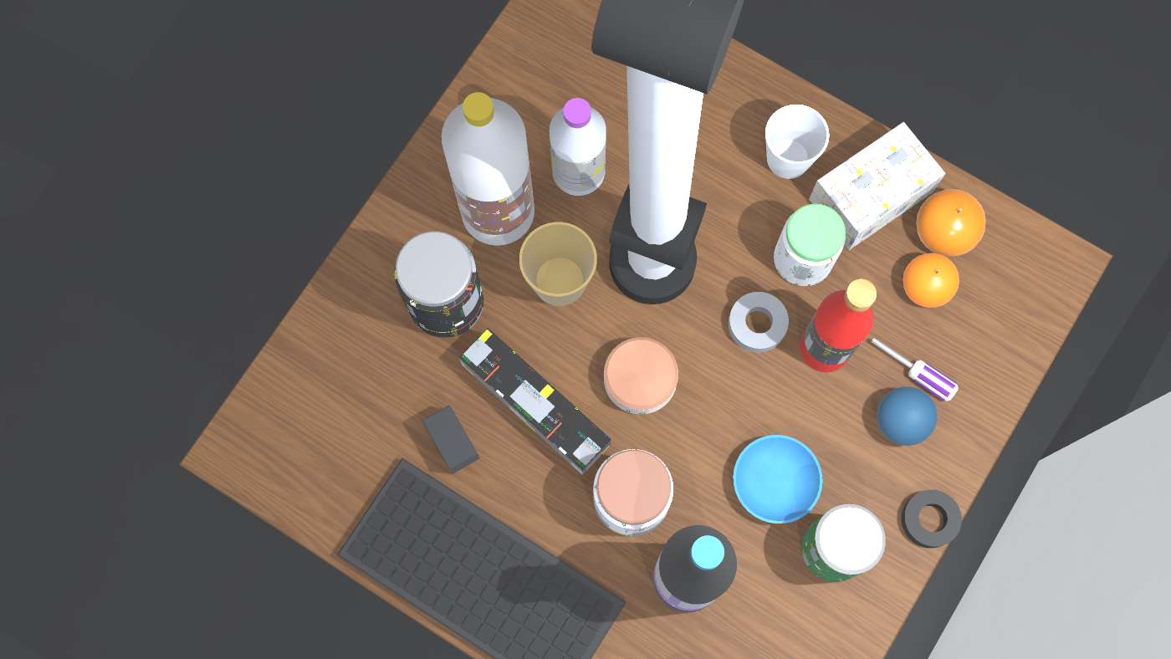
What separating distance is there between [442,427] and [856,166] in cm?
56.4

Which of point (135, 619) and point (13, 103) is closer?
point (135, 619)

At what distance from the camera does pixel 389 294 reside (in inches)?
66.13

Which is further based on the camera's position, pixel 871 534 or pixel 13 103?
pixel 13 103

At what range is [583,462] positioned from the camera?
1.59 meters

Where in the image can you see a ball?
(907, 416)

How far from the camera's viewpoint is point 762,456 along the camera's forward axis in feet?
5.33

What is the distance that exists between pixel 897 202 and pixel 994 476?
1047 millimetres

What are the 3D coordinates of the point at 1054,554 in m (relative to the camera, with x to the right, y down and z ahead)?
(0.674, 0.323, 2.045)

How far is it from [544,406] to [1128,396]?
4.600 ft

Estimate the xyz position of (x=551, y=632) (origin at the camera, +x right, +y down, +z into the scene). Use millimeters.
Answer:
(-37, 333, 1565)

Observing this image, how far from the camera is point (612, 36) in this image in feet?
3.12

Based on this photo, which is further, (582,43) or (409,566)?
(582,43)

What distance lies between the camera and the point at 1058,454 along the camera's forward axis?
94.89 inches

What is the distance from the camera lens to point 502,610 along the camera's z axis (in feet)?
5.16

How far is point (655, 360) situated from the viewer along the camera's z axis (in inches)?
63.88

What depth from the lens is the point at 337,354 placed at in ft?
5.45

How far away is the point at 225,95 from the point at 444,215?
3.866 feet

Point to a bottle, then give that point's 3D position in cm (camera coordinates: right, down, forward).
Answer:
(694, 569), at (10.3, 22.6, 134.3)
